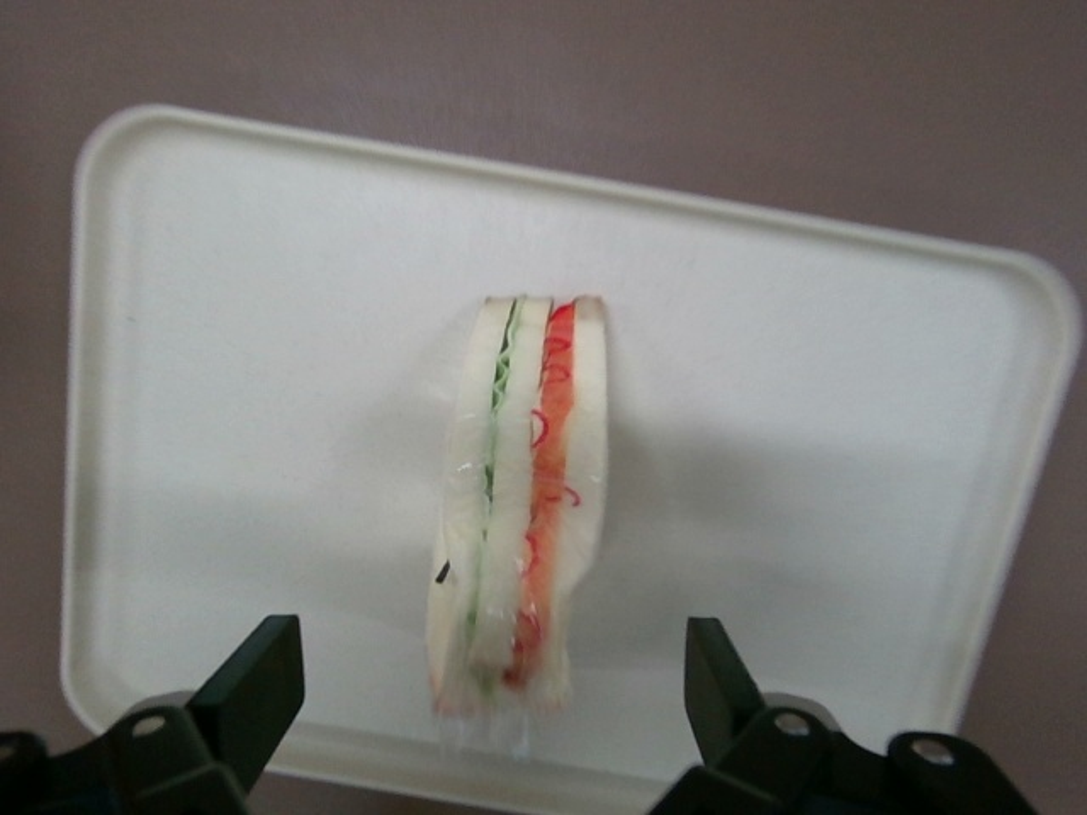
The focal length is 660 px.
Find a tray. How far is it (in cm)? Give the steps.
Location: (238, 340)
Edge pixels: (68, 414), (1006, 572)
Size in the image = √((1006 - 68)² + (572 - 414)²) = 951 px
Actual size ≈ 39.9 cm
Depth = focal length · actual size / size in the image = 660 · 39.9 / 951 = 27.7 cm
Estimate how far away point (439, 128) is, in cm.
25.2
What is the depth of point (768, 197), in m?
0.254
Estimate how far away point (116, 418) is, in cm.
27.4
